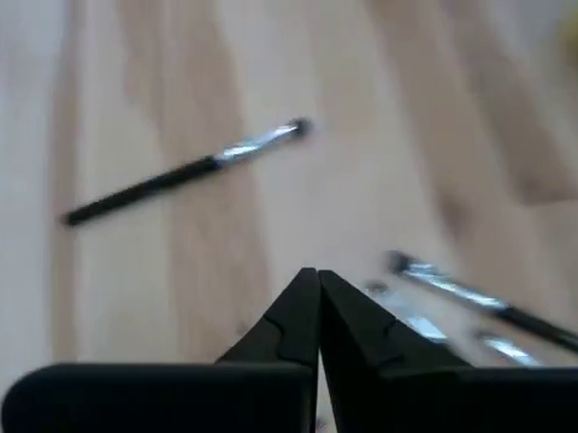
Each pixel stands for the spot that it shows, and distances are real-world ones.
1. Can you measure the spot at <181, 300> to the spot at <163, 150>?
~8.0 cm
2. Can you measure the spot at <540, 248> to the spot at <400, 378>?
~17.8 cm
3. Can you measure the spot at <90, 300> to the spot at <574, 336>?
~22.2 cm
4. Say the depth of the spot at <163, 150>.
~20.8 cm
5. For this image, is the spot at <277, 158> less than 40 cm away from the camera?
yes
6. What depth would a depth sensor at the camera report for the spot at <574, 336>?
~17.8 cm
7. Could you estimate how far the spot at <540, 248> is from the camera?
~19.4 cm
